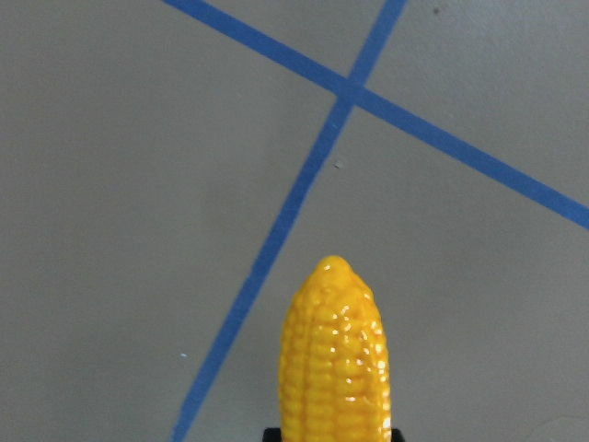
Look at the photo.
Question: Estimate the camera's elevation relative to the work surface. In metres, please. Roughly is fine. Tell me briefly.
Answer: The camera is at 0.23 m.

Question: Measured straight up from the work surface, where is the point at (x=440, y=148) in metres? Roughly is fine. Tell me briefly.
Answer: Its height is 0.00 m.

